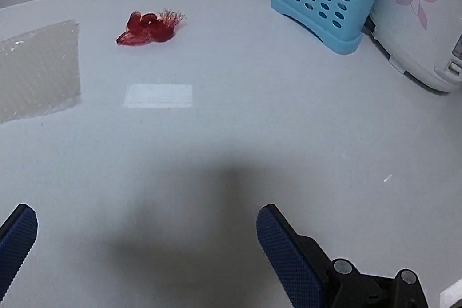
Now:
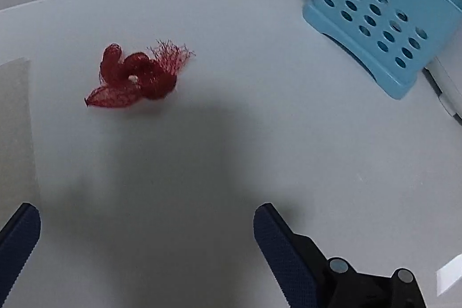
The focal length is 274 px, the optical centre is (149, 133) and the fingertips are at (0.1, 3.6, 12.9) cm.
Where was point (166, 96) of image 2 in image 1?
[167, 41]
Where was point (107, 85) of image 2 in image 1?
[130, 31]
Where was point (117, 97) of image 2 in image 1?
[136, 38]
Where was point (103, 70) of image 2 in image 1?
[129, 25]
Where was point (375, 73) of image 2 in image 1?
[321, 36]
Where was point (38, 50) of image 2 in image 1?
[84, 17]
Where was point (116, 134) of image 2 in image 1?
[134, 58]
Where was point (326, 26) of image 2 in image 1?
[285, 9]
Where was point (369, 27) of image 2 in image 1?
[311, 2]
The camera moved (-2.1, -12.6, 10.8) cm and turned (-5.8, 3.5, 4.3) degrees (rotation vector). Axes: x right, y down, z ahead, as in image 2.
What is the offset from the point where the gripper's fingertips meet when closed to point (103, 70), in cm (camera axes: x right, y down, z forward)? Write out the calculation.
Match in image 1: (129, 25)
Lens distortion: too large to triangulate
Estimated depth ≈ 22.5 cm
Right of the camera = (x − centre x) × depth ÷ focal length = (103 − 149) × 22.5 ÷ 274 = -3.8 cm
Down from the camera = (y − centre y) × depth ÷ focal length = (70 − 133) × 22.5 ÷ 274 = -5.2 cm
From the fingertips = (right, down, depth) − fingertips = (-3.8, -5.2, 22.5) − (0.1, 3.6, 12.9) = (-3.9, -8.8, 9.6) cm
Between the fingers? no
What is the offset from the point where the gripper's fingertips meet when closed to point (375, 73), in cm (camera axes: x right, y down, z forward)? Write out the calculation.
Match in image 1: (321, 36)
Lens distortion: too large to triangulate
Estimated depth ≈ 21.0 cm
Right of the camera ≈ 23.8 cm
Down from the camera ≈ -6.3 cm
From the fingertips = (right, down, depth) − fingertips = (23.8, -6.3, 21.0) − (0.1, 3.6, 12.9) = (23.7, -9.9, 8.1) cm
Between the fingers? no
